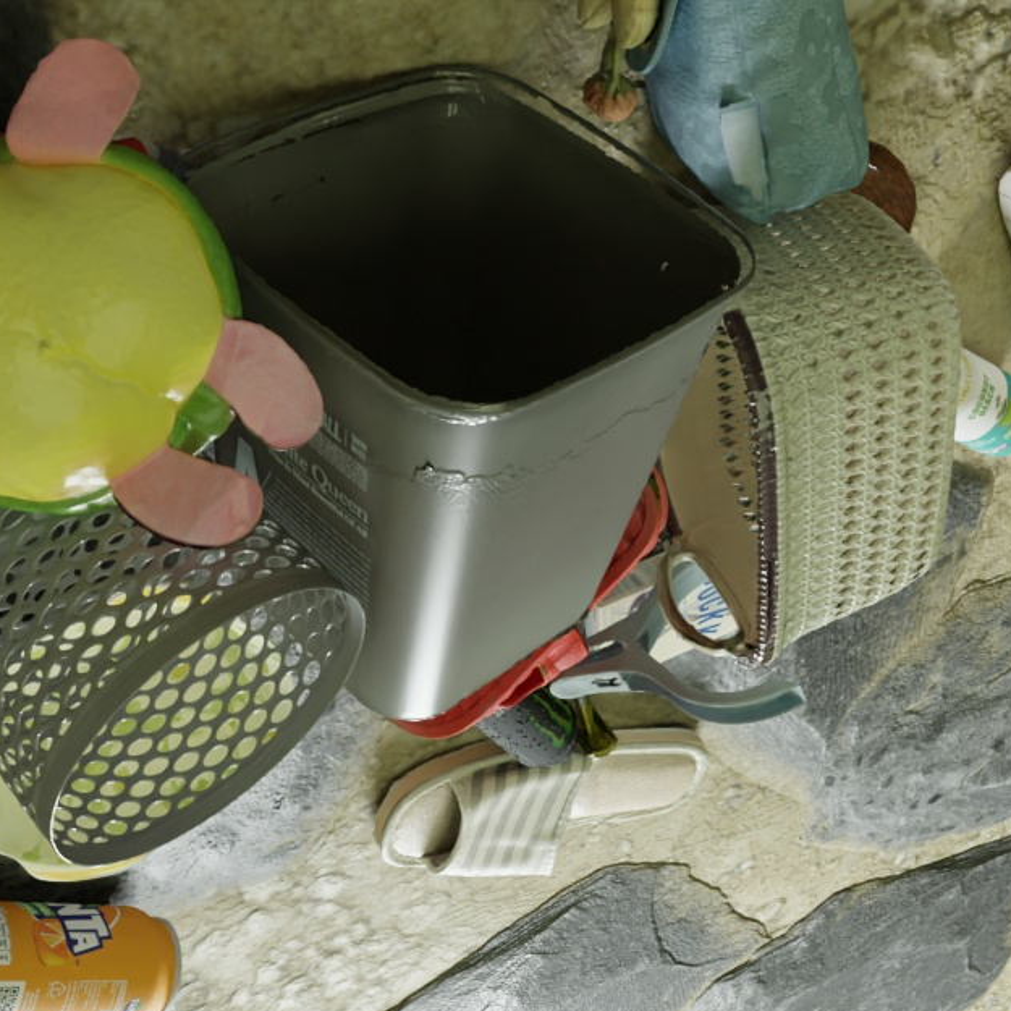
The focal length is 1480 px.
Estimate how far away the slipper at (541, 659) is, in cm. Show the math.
Edge pixels: (409, 734), (665, 486)
True span across the view ~ 20.3 cm
Apparent span = sqrt((665 - 409)**2 + (734 - 486)**2) = 356 px
Depth = focal length * true span / apparent span = 1480 * 20.3 / 356 = 84.4 cm
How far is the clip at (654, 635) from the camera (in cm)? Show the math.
Edge pixels: (549, 688), (800, 688)
True span across the view ~ 15.8 cm
Apparent span = 800 - 549 = 251 px
Depth = focal length * true span / apparent span = 1480 * 15.8 / 251 = 93.2 cm
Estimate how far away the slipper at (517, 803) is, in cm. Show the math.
Edge pixels: (375, 816), (696, 789)
True span across the view ~ 23.2 cm
Apparent span = sqrt((696 - 375)**2 + (816 - 789)**2) = 322 px
Depth = focal length * true span / apparent span = 1480 * 23.2 / 322 = 106.6 cm
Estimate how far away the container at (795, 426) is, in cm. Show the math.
Edge pixels: (816, 203), (774, 658)
True span across the view ~ 24.3 cm
Apparent span = sqrt((816 - 774)**2 + (658 - 203)**2) = 457 px
Depth = focal length * true span / apparent span = 1480 * 24.3 / 457 = 78.7 cm
